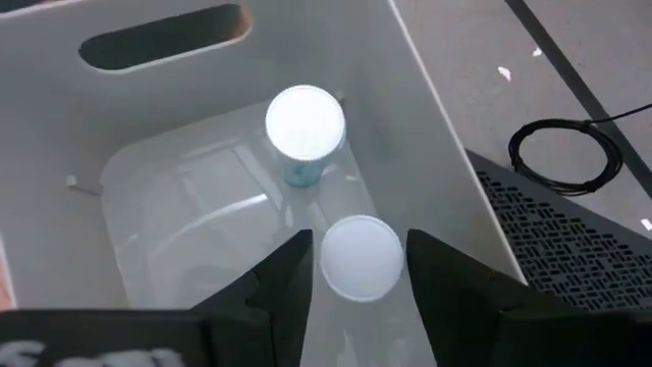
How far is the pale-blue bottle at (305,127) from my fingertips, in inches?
1.6 inches
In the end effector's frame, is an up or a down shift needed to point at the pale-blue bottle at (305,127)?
up
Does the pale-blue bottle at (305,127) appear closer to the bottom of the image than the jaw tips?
no
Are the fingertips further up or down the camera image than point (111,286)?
up
